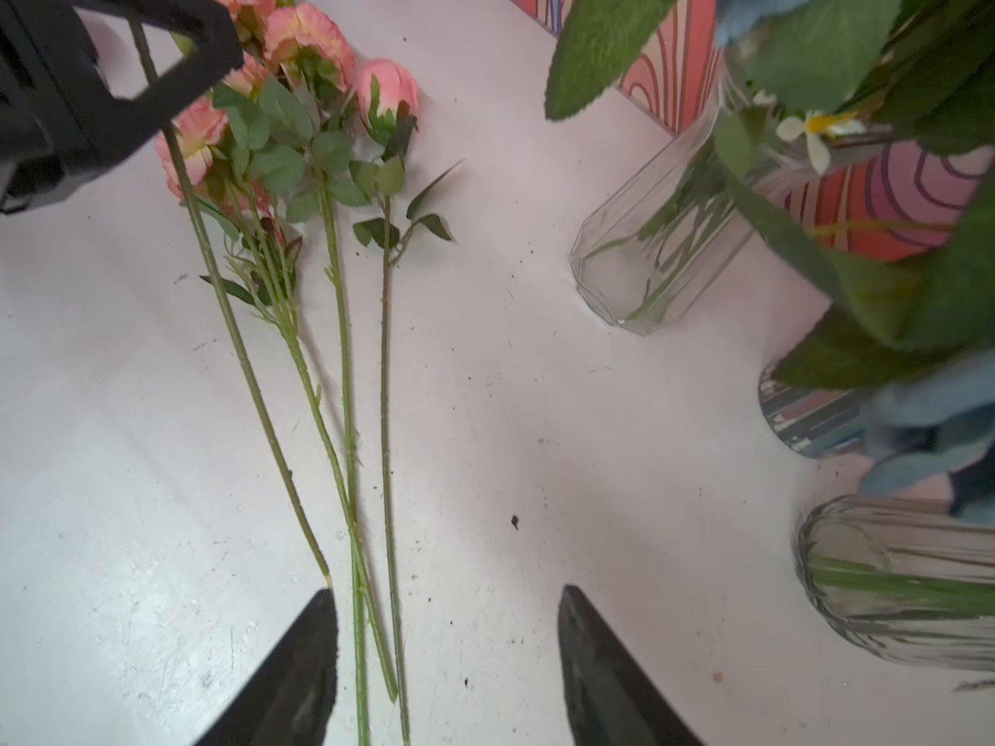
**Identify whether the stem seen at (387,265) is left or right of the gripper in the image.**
From what I can see, left.

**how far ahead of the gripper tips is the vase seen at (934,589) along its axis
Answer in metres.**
I'd say 0.107 m.

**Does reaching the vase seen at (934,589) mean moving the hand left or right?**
I'd say right.

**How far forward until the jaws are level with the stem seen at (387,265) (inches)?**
About 11.2 in, forward only.

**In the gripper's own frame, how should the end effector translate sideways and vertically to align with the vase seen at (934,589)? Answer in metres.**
You'd move 0.283 m to the right and 0.128 m down.

